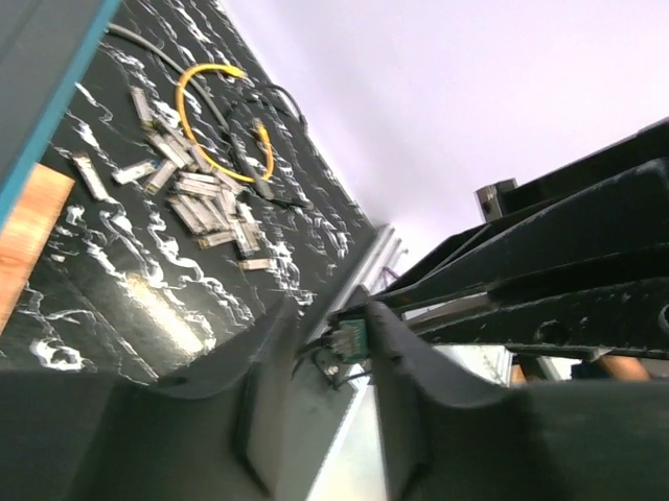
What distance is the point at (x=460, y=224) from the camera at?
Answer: about 85.2 cm
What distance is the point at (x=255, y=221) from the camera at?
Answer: about 62.1 cm
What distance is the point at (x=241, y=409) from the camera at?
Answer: about 7.3 cm
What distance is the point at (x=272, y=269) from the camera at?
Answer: about 61.7 cm
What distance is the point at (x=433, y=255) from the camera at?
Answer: about 19.0 cm
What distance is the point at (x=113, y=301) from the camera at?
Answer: about 43.4 cm
